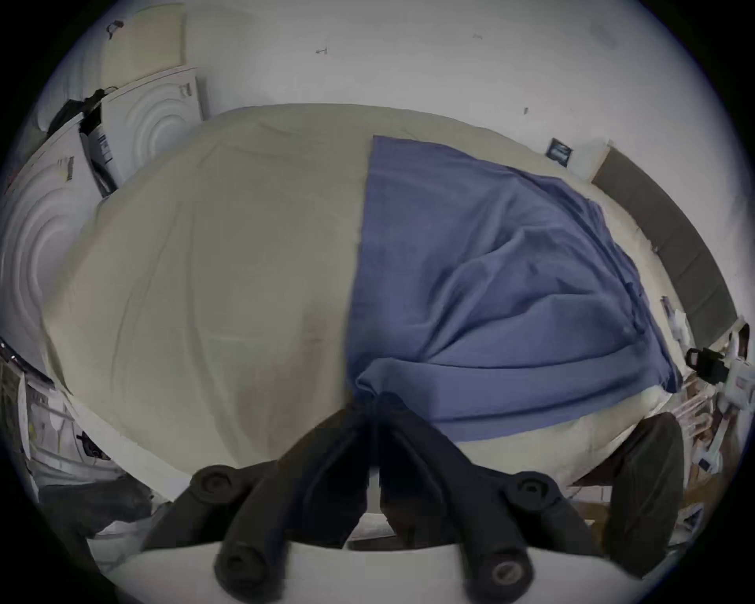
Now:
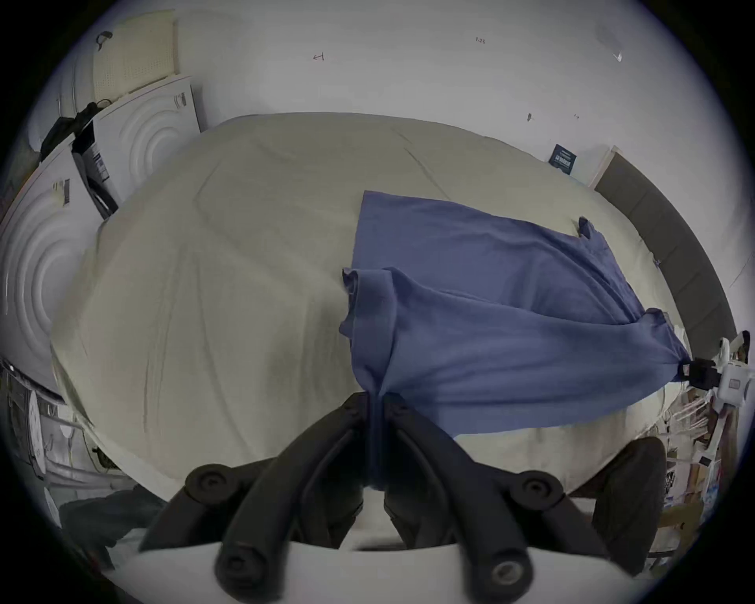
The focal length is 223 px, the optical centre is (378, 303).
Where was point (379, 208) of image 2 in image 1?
[375, 166]
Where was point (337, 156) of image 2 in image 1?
[336, 132]
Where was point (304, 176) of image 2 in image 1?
[303, 145]
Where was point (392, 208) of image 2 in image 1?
[388, 167]
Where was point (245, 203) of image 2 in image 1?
[245, 166]
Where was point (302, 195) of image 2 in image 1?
[301, 158]
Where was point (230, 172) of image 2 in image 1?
[231, 146]
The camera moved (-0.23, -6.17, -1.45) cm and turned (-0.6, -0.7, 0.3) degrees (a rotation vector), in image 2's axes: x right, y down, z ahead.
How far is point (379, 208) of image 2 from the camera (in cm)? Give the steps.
Same point in image 1: (375, 166)
Lens distortion: too large to triangulate
Depth by eye ≈ 27.9 cm
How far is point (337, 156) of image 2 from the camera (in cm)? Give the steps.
Same point in image 1: (336, 132)
Lens distortion: too large to triangulate
Depth by eye ≈ 37.2 cm
